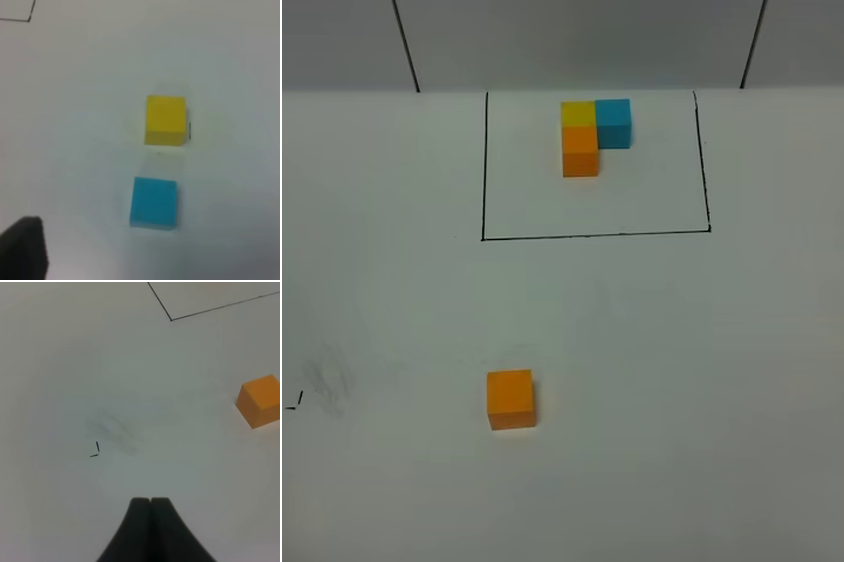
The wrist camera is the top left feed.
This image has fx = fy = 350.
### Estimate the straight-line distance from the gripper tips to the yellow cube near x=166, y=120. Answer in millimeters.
That's about 222 mm.

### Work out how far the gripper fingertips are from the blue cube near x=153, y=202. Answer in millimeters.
The fingertips are 186 mm from the blue cube near x=153, y=202.

